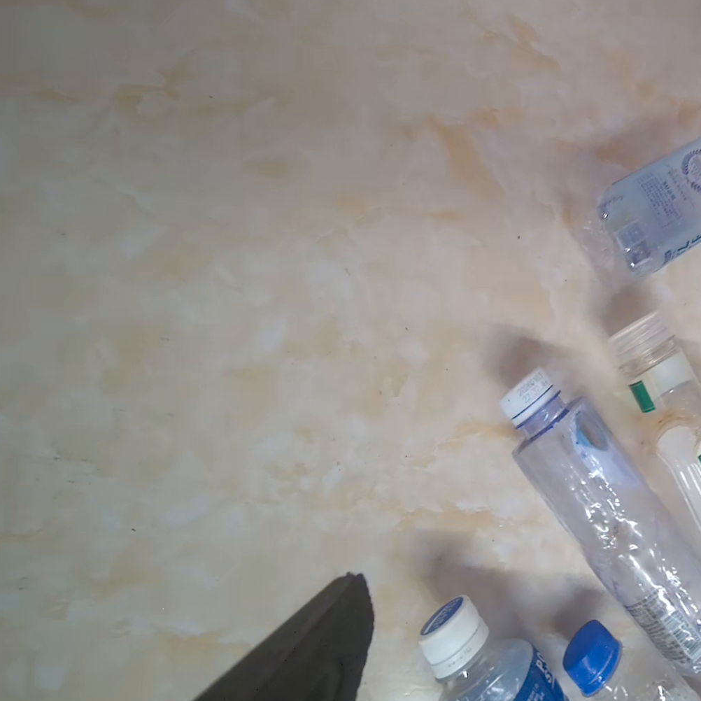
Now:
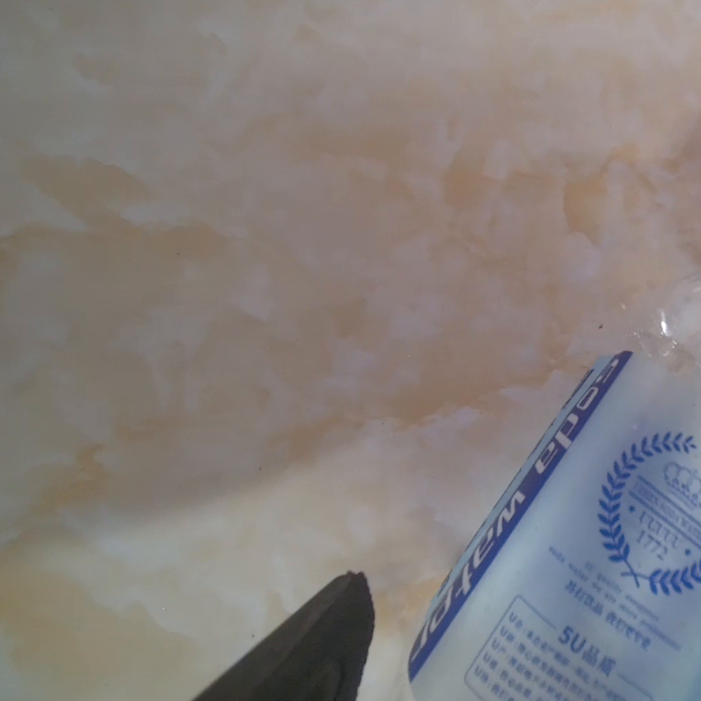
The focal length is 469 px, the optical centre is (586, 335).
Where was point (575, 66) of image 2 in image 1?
[695, 71]
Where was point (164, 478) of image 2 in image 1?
[512, 134]
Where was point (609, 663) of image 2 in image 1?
[672, 198]
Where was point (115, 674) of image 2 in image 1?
[474, 187]
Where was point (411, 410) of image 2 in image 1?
[599, 156]
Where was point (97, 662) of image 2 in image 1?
[471, 180]
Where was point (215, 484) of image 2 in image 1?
[527, 144]
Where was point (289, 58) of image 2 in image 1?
[598, 23]
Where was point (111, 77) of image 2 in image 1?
[540, 4]
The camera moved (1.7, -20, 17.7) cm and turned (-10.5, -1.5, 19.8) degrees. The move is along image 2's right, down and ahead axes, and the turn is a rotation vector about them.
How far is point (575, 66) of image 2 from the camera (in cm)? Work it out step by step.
In image 1: (695, 71)
Lens distortion: small, but non-square pixels can throw off triangulation
Estimated depth: about 15.3 cm
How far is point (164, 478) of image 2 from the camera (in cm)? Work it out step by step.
In image 1: (512, 134)
Lens distortion: small, but non-square pixels can throw off triangulation
Estimated depth: about 12.4 cm
